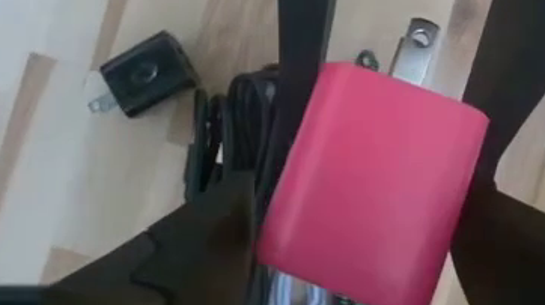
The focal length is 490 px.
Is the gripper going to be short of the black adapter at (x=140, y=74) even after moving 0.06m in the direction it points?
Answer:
yes
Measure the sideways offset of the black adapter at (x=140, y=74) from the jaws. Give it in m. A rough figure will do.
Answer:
Maybe 0.09m to the left.
